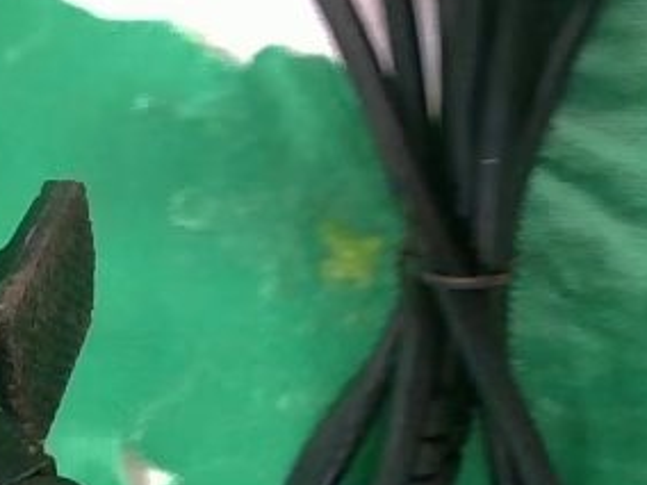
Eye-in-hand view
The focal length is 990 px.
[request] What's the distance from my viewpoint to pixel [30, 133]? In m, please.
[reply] It's roughly 0.204 meters from the lens.
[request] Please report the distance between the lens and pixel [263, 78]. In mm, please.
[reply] Approximately 187 millimeters.
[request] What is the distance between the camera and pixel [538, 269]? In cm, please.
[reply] Pixel [538, 269] sits about 18.5 centimeters away.
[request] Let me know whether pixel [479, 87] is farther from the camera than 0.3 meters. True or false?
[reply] false
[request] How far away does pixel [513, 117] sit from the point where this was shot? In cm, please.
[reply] Looks like 14.7 centimeters.
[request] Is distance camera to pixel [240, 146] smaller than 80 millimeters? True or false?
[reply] false
